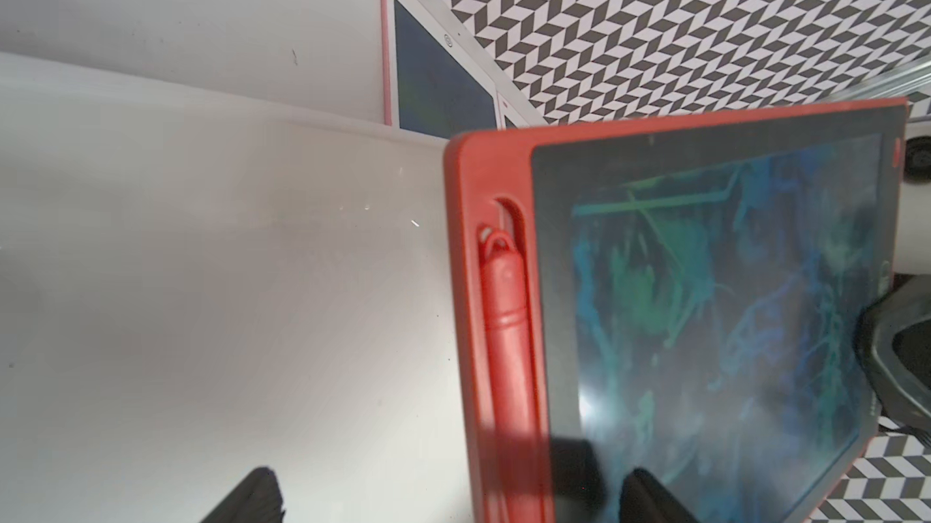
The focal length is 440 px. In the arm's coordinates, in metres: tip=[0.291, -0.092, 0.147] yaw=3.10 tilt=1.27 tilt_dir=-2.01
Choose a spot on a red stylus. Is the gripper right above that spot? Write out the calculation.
Red stylus: pixel (505, 349)
Spot straight below the gripper: (410, 483)
Error right in the picture ≈ -0.015 m, ignoring height (the point only appears right of the landing spot because of the viewpoint)
Error up in the picture ≈ 0.016 m
Picture right, in the arm's axes = (cos(yaw), sin(yaw)) = (cos(3.10), sin(3.10)) = (-0.999, 0.042)
Picture up, in the arm's axes = (-sin(yaw), cos(yaw)) = (-0.042, -0.999)
Move = error right × picture right + error up × picture up = -0.015 × (-0.999, 0.042) + 0.016 × (-0.042, -0.999) = (0.014, -0.017) m
Target = tip + move = (0.291, -0.092) + (0.014, -0.017) = (0.305, -0.109) m
Length of the move = √(0.014² + (-0.017)²) = 0.022 m
Lined up (within 0.02 m)? 0.022 ≥ 0.02, so no
